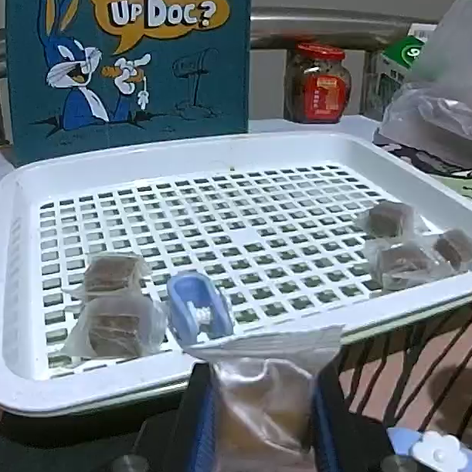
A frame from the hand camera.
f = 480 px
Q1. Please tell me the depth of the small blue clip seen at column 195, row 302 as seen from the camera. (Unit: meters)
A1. roughly 0.220m

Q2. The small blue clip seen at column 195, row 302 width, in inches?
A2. roughly 1.1in

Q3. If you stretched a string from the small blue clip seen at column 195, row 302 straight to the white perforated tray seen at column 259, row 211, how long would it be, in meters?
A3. roughly 0.141m

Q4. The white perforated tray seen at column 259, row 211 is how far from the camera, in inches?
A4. roughly 13.7in

